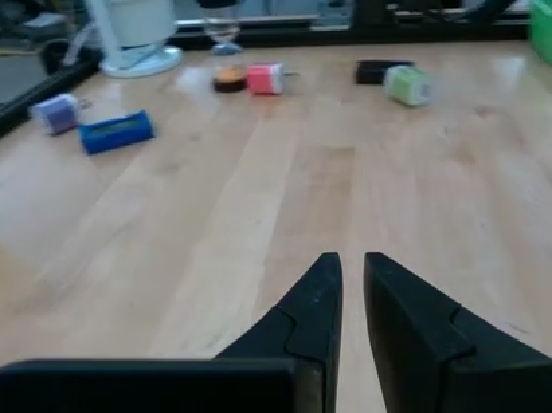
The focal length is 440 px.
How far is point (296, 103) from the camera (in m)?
0.44
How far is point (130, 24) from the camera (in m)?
0.52
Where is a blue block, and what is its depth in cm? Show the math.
Location: (126, 130)
Edges: (80, 141), (151, 124)
Size in the image = sqrt((151 - 80)^2 + (141 - 124)^2) = 73 px
Actual size ≈ 6.1 cm
Depth = focal length * actual size / size in the image = 440 * 6.1 / 73 = 36.8 cm
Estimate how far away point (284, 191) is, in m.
0.32
